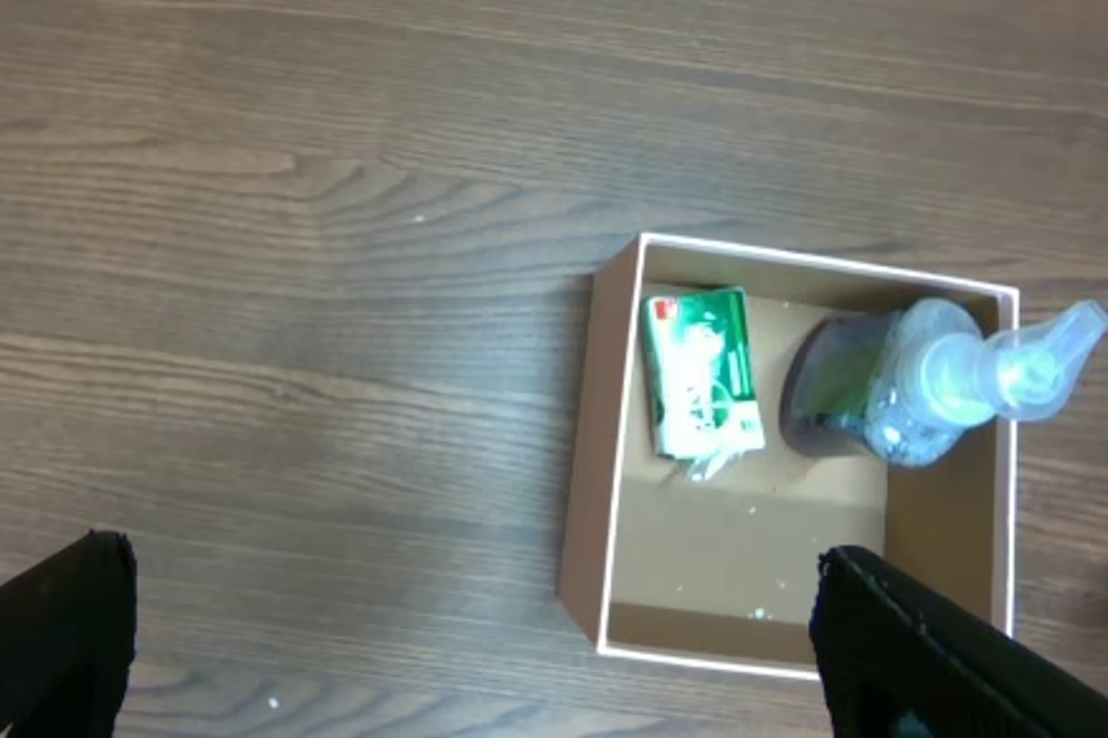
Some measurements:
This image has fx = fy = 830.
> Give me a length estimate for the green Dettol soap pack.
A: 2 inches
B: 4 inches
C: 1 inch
B
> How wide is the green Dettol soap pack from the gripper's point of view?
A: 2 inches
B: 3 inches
A
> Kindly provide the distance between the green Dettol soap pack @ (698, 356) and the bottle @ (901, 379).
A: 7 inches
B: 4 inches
B
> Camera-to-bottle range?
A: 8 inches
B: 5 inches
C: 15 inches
C
